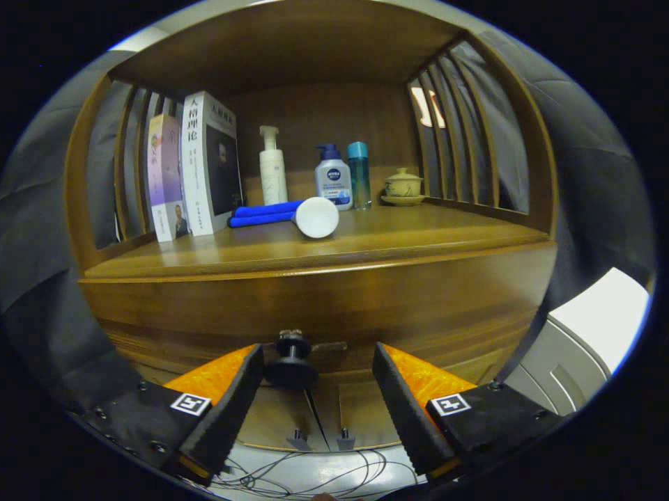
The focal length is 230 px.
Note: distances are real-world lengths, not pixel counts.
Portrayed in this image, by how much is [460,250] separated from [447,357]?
4.47 inches

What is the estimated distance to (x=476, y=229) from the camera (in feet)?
0.62

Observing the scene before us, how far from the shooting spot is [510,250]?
0.15 metres

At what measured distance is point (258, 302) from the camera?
145 millimetres

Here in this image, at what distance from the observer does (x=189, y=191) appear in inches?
10.34

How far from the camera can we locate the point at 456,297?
0.500 ft

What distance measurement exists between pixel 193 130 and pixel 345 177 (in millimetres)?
259

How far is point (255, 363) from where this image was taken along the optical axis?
11.8cm

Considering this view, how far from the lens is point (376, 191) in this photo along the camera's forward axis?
18.47 inches

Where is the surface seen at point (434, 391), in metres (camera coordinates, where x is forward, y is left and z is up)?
(0.078, -0.047, -0.074)

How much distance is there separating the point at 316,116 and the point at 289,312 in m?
0.47

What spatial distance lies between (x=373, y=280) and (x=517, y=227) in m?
0.19

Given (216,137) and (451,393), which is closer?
(451,393)

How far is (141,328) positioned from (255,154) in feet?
1.41

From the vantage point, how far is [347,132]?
16.97 inches

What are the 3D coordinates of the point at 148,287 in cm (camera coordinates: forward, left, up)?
(14.0, 15.3, -3.3)

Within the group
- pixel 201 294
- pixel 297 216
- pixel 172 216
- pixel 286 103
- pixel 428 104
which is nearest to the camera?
pixel 201 294

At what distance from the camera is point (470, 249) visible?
14.9 centimetres

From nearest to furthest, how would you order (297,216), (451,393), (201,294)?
(451,393) → (201,294) → (297,216)

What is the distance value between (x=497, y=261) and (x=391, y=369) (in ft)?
0.41

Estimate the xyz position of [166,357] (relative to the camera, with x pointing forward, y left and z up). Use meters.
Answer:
(0.158, 0.168, -0.122)

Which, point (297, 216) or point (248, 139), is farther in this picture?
point (248, 139)

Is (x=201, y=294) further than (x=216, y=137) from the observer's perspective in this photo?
No
